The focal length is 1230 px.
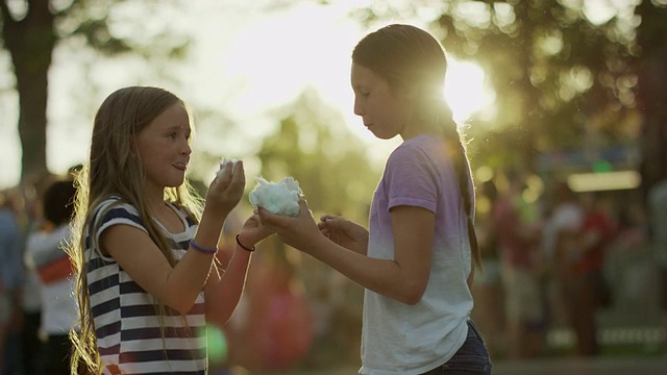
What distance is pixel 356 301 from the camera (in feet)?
47.3

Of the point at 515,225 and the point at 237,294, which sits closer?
the point at 237,294

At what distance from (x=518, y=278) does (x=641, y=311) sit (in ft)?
14.4

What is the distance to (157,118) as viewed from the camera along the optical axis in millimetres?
3908

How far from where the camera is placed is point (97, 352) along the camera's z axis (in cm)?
382

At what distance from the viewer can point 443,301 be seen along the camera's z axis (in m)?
3.55

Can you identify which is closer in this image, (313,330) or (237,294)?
(237,294)

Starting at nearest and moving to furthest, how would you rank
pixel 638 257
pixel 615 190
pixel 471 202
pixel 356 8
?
1. pixel 471 202
2. pixel 356 8
3. pixel 638 257
4. pixel 615 190

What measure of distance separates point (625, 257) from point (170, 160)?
1225 cm

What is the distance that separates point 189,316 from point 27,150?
9618 millimetres

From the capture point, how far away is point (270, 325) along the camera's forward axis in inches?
515

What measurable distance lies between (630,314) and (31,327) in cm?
941

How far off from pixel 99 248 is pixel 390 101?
0.99 metres

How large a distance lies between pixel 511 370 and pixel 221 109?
24.1 feet

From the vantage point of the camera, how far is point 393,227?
3516 mm

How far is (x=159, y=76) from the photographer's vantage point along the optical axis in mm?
13773

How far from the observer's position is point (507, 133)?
9688 millimetres

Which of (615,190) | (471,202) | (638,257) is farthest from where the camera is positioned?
(615,190)

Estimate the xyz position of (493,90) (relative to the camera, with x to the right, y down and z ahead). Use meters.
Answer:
(1.08, -0.66, 8.29)

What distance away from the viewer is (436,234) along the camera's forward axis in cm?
358

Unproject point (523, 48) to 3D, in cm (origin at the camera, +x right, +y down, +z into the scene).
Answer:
(122, -89, 789)

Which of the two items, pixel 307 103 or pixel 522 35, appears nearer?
pixel 522 35

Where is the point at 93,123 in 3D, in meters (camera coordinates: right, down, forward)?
(-0.79, -0.21, 4.06)
